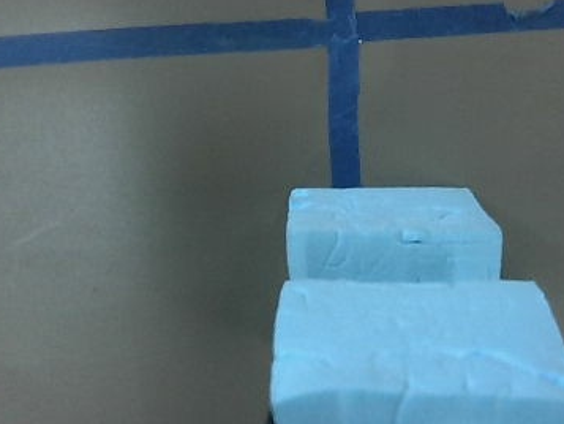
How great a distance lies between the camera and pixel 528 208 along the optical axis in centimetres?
24.8

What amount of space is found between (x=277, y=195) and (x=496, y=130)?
78 millimetres

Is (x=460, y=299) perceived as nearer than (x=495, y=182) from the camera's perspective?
Yes

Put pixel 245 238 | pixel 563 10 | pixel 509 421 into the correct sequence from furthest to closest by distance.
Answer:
1. pixel 245 238
2. pixel 563 10
3. pixel 509 421

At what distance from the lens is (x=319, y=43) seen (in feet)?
0.79

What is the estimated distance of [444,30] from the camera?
0.24 meters

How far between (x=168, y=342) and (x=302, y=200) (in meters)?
0.08

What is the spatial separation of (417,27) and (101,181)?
11.9 centimetres

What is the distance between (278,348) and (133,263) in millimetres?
126

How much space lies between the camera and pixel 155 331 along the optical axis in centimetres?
27.0

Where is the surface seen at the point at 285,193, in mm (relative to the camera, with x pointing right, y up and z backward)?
(1, 6, -254)

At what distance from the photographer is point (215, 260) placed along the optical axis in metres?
0.26

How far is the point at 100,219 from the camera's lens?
26.1 centimetres

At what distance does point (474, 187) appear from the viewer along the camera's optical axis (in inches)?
9.77

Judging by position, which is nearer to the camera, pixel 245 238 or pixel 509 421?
pixel 509 421

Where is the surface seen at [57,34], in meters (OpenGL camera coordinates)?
(-0.073, 0.058, -0.246)

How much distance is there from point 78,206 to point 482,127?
141 millimetres

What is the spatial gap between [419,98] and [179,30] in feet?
0.27

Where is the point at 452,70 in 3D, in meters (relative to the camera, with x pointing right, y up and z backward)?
(0.057, 0.047, -0.239)

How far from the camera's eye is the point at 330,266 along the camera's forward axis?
199mm

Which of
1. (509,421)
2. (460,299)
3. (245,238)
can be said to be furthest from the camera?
(245,238)

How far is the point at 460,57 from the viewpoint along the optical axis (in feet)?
0.78
